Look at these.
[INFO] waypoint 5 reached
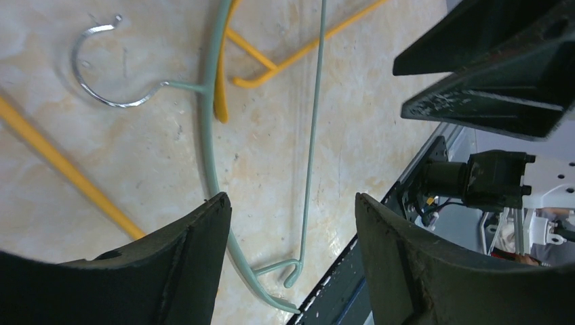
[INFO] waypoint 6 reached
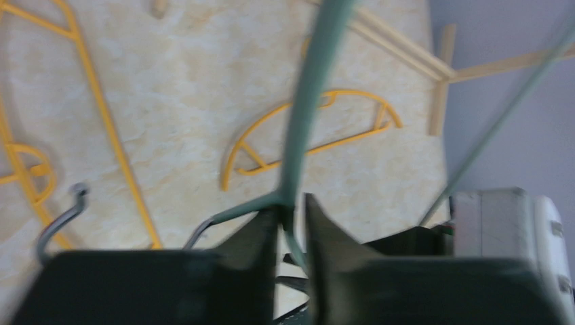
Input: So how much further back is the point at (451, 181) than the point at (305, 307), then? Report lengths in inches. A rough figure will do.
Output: 11 inches
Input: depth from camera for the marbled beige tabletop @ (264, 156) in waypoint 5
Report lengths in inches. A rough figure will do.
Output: 11 inches
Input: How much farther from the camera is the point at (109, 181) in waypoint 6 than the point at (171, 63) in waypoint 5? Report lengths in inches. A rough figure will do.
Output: 5 inches
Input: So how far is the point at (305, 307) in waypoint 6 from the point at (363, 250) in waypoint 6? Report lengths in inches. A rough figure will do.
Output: 18 inches
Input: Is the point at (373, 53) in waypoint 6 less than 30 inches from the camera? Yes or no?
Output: Yes
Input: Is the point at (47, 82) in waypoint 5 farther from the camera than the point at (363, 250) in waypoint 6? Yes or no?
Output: Yes
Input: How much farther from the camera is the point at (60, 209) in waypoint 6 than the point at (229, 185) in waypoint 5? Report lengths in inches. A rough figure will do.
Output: 2 inches
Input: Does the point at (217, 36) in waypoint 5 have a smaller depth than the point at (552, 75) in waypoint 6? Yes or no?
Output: Yes
